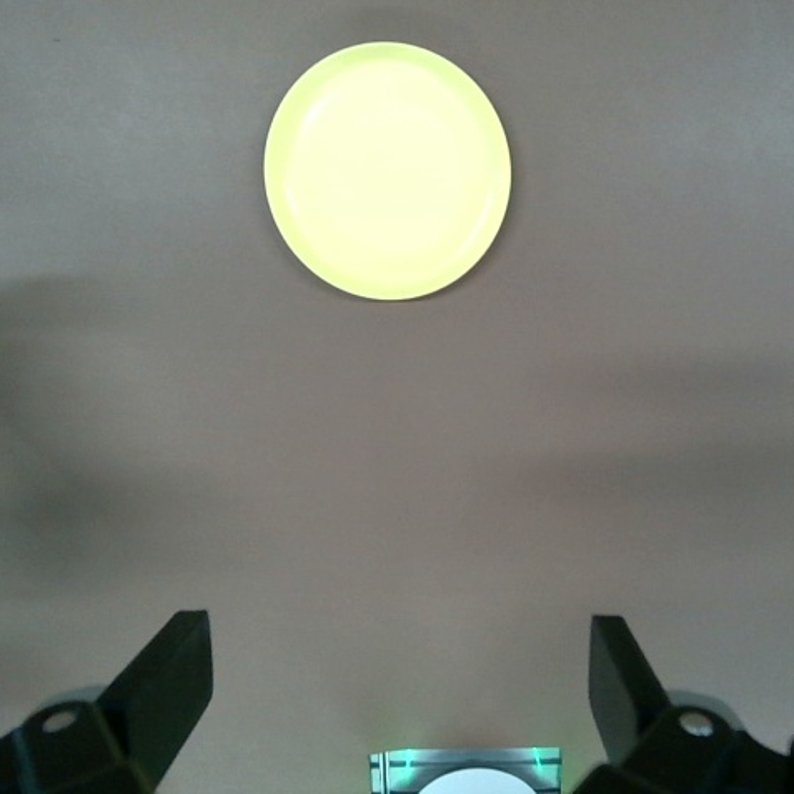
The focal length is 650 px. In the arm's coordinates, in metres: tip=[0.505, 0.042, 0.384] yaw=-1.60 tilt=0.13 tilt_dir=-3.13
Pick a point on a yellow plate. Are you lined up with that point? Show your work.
Yellow plate: at (388, 170)
Where the gripper would land: (429, 357)
Offset right in the picture ≈ -0.029 m
Offset up in the picture ≈ 0.147 m
Picture right, in the arm's axes = (cos(yaw), sin(yaw)) = (cos(-1.60), sin(-1.60)) = (-0.029, -1.000)
Picture up, in the arm's axes = (-sin(yaw), cos(yaw)) = (1.000, -0.029)
Move = offset right × picture right + offset up × picture up = -0.029 × (-0.029, -1.000) + 0.147 × (1.000, -0.029) = (0.148, 0.025) m
Target = tip + move = (0.505, 0.042) + (0.148, 0.025) = (0.653, 0.067) m
Distance to move = √(0.148² + 0.025²) = 0.150 m
Lined up (within 0.02 m)? 0.150 ≥ 0.02, so no
